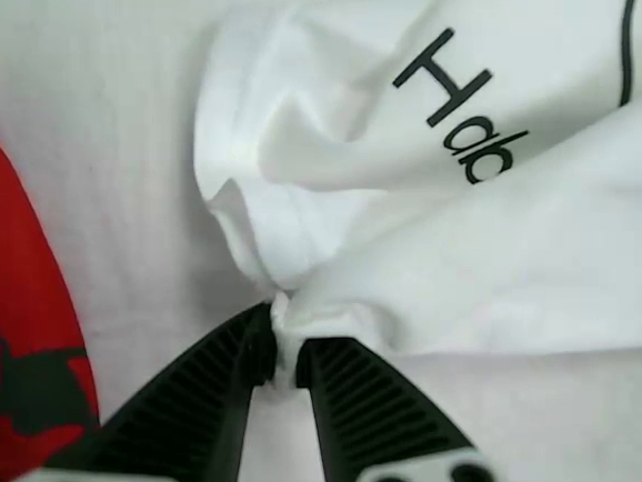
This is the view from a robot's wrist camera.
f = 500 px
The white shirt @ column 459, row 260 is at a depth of 5.0 inches.
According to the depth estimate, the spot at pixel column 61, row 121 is 6.0 inches from the camera.
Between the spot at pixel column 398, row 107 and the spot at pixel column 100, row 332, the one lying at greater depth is the spot at pixel column 100, row 332.
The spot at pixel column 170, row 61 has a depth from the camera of 5.7 inches.
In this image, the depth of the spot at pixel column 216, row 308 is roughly 5.8 inches.
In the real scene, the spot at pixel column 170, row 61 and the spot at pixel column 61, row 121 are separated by 1.5 inches, point to point.
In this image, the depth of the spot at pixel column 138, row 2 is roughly 5.7 inches.
